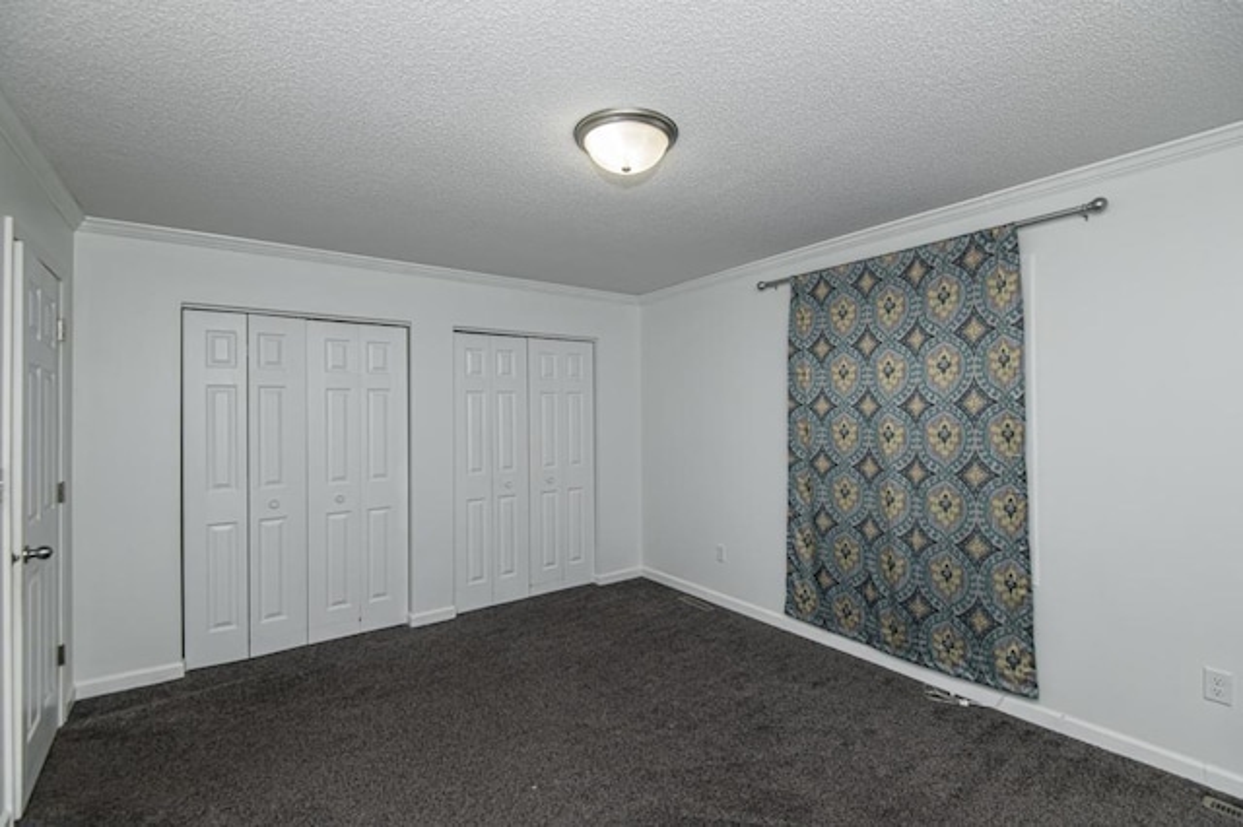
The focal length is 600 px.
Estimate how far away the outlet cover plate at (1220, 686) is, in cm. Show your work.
Edge pixels: (1218, 668), (1218, 704)
Real size ≈ 13.1 cm
Size in the image = 704 − 668 = 36 px
Distance = focal length × real size / size in the image = 600 × 13.1 / 36 = 218.3 cm
